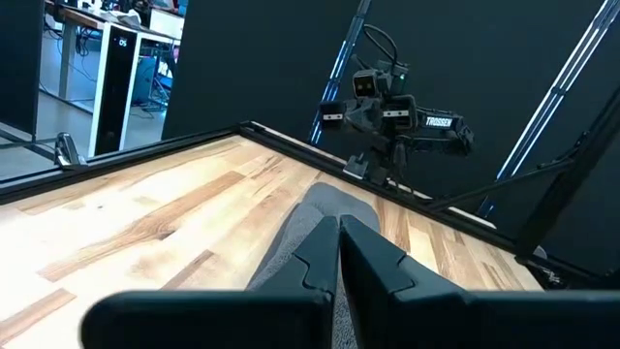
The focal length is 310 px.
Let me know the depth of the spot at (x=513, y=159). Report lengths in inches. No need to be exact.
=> 51 in
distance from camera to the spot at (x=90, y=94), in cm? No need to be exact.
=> 334 cm
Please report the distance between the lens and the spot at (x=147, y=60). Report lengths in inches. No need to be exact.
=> 136 in
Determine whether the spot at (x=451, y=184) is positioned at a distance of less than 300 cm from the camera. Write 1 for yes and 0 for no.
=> 1
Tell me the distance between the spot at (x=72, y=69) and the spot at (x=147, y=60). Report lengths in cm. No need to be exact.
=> 71 cm
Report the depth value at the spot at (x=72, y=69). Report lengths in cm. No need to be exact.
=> 315 cm
